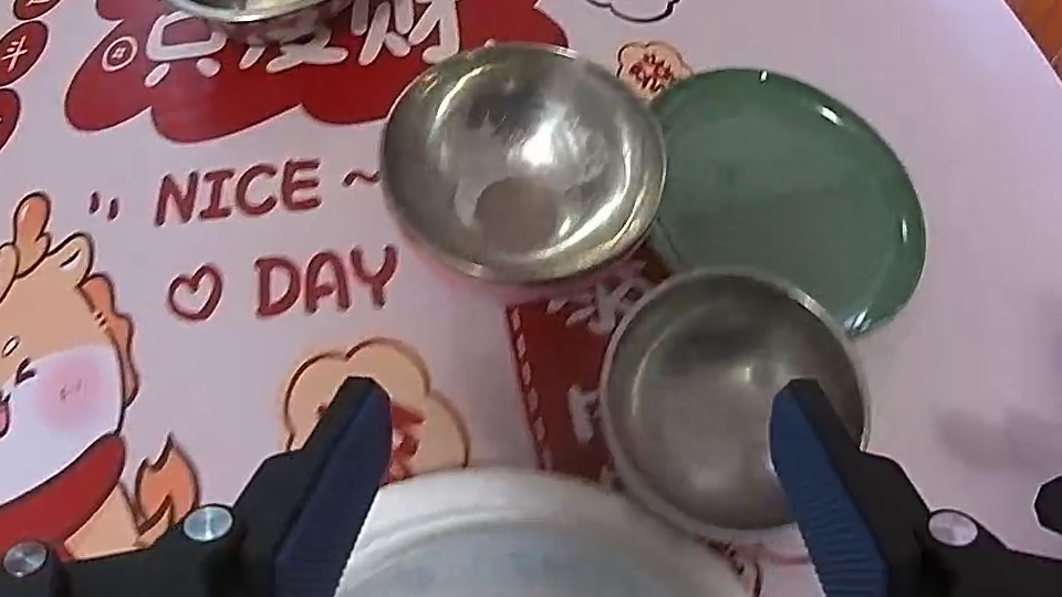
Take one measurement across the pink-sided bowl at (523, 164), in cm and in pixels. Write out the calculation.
Physical span ≈ 12.2 cm
Opposite edges: (379, 164), (665, 164)
Apparent span = 665 - 379 = 286 px
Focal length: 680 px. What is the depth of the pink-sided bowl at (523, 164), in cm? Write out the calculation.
Distance from the camera = focal length * physical span / apparent span = 680 * 12.2 / 286 = 29.0 cm
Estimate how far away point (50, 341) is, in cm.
26.3
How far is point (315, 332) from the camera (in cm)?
29.5
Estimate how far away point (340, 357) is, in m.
0.291
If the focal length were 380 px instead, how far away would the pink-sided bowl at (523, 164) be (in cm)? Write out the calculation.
Distance from the camera = focal length * physical span / apparent span = 380 * 12.2 / 286 = 16.2 cm
